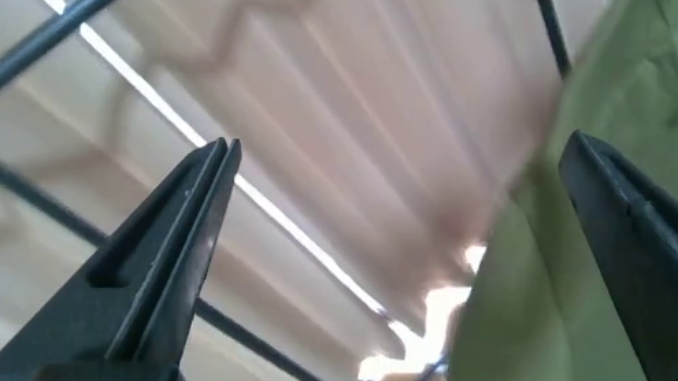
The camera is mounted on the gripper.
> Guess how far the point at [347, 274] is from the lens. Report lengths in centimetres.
Approx. 97.4 centimetres
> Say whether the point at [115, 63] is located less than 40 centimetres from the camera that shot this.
No
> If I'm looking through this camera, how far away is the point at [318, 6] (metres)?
Approx. 0.692 metres
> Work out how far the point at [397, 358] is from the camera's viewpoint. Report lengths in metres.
Approx. 1.209 metres
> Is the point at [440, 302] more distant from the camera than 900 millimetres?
Yes
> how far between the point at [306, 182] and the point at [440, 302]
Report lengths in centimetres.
Approx. 61.9 centimetres
